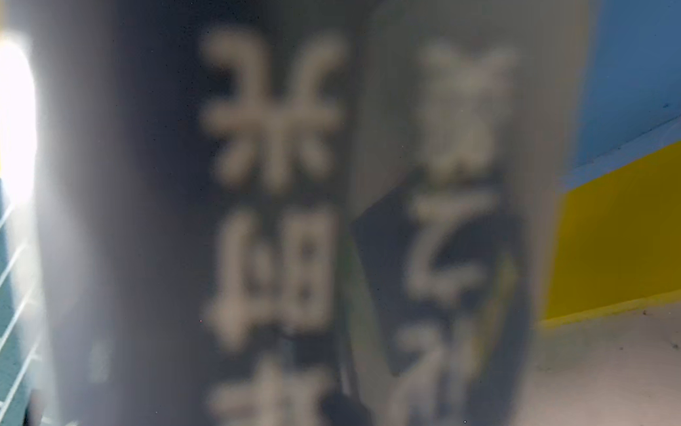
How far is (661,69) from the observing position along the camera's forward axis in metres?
0.223

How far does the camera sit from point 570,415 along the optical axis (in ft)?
1.153

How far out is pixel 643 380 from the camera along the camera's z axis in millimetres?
323

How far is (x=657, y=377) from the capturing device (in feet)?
1.042

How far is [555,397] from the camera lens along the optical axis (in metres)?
0.365

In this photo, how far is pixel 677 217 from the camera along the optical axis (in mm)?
334

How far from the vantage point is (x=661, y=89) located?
0.219 m

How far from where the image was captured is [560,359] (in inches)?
14.71

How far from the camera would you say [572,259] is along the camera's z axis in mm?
385
